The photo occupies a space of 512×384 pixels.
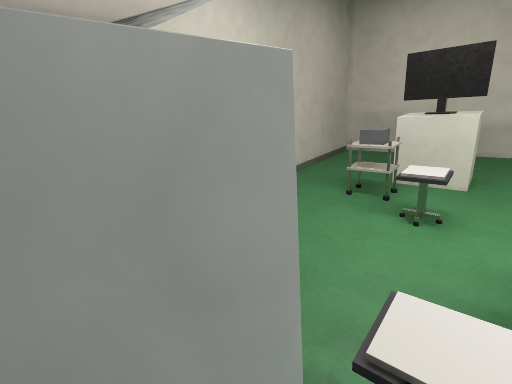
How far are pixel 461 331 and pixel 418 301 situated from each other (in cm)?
16.0

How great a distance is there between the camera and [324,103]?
565.7cm

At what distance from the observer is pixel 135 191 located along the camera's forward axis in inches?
11.10

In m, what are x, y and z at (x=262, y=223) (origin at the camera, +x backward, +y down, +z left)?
(-0.455, 0.052, -0.011)

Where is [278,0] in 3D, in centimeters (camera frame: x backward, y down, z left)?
(-413.0, -287.1, -33.7)

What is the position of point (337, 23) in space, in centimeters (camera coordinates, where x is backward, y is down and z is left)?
(-557.9, -341.3, -165.1)

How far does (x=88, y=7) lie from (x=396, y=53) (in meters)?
6.646

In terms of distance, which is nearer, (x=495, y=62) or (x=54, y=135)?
(x=54, y=135)

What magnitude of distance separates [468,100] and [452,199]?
2898 mm

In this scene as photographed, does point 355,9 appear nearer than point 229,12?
No

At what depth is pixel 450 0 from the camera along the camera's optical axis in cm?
482.4

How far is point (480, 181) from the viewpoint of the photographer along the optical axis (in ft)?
12.685

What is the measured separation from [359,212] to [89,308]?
10.547 feet

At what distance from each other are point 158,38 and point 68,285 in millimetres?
250

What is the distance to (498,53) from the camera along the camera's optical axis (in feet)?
15.185

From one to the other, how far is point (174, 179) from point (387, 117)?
21.712 ft

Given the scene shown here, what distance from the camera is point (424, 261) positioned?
218.5 cm

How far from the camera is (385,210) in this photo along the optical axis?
3175 mm

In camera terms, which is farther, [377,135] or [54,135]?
[377,135]

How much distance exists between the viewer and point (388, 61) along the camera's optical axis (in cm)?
569.6

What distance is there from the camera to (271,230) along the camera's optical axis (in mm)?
478

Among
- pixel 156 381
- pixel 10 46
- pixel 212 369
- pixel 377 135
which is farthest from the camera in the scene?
pixel 377 135

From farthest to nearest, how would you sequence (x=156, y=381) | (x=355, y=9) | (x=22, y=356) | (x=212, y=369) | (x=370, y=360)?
1. (x=355, y=9)
2. (x=370, y=360)
3. (x=212, y=369)
4. (x=156, y=381)
5. (x=22, y=356)
